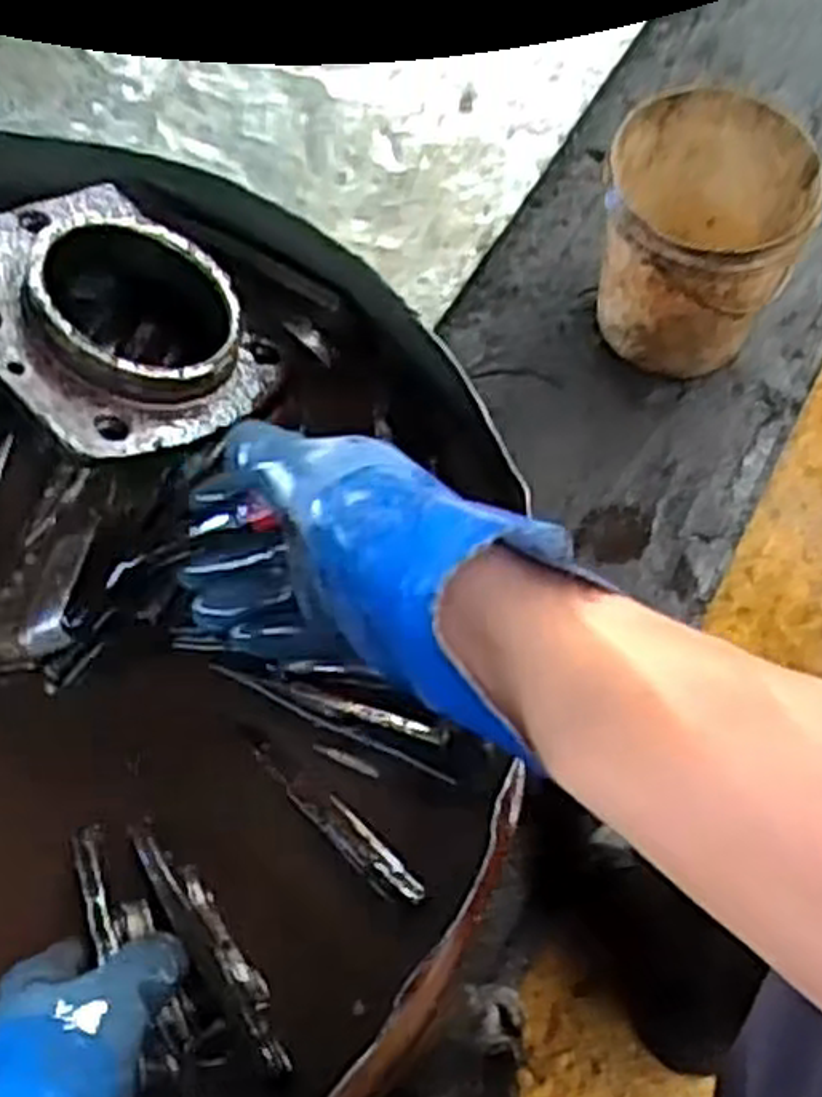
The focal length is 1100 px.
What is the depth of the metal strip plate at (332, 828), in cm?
53.8
